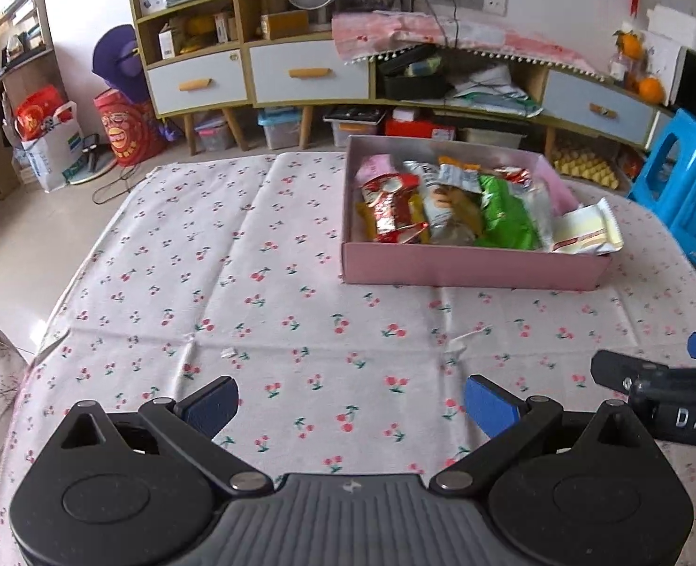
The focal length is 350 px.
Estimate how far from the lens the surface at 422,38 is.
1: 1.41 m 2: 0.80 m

2: 0.80 m

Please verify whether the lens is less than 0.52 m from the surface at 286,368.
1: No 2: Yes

2: Yes

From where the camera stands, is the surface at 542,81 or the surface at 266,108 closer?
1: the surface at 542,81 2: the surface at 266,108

1: the surface at 542,81

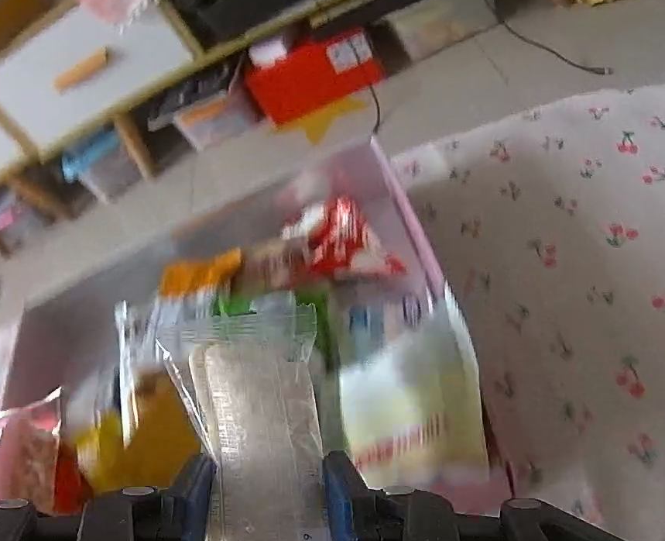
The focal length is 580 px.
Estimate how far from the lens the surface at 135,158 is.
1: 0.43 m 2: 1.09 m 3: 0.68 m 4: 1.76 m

2: 1.09 m

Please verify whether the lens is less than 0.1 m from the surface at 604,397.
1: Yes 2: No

2: No

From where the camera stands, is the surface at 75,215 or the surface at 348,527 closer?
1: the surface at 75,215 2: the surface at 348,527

2: the surface at 348,527

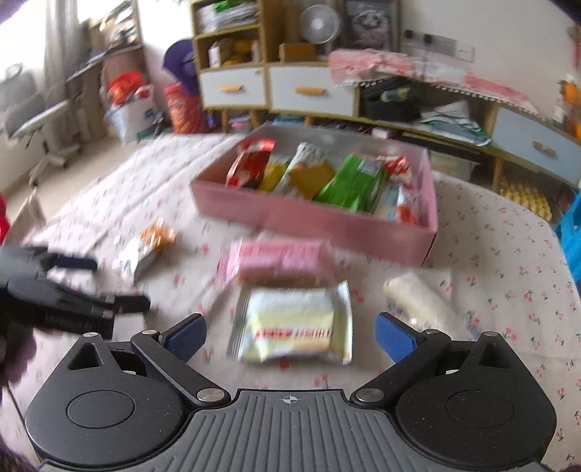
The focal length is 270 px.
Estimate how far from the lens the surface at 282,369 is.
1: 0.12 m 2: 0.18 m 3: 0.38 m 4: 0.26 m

2: 0.18 m

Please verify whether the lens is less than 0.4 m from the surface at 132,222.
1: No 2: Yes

2: Yes

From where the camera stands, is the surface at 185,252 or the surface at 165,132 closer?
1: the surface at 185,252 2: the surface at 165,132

1: the surface at 185,252

